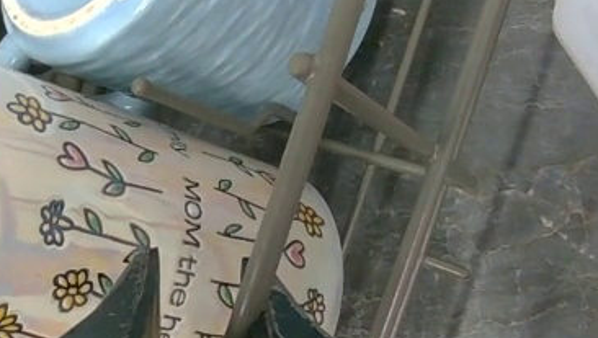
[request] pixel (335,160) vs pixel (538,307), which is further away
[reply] Pixel (335,160).
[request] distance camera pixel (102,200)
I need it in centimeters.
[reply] About 16.7 cm.
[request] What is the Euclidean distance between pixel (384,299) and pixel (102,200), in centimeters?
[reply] About 13.0 cm.
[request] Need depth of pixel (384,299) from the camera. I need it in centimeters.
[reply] About 26.2 cm.
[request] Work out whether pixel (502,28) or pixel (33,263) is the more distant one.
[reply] Pixel (502,28).
